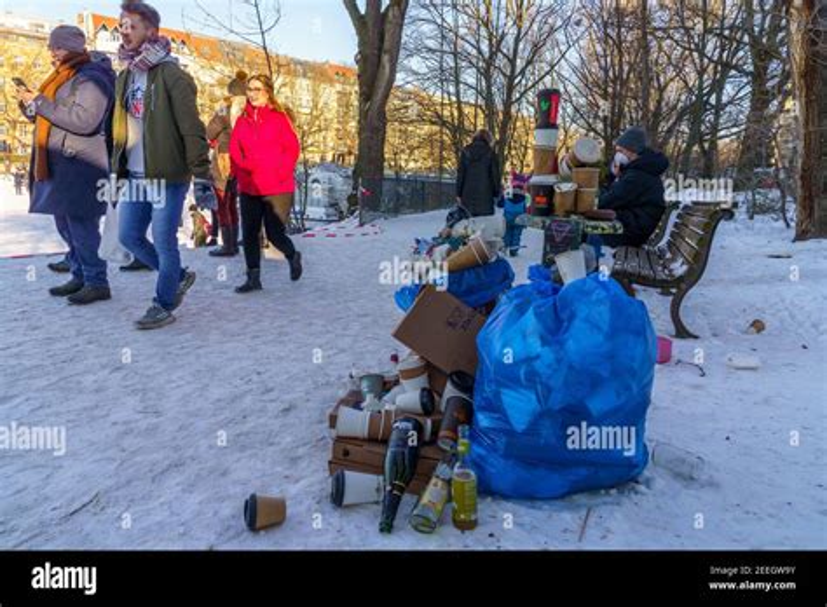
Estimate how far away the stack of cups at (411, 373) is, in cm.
279.3
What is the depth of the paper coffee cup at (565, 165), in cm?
558.2
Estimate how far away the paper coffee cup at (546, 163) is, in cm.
468.8
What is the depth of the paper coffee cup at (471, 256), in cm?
297.7
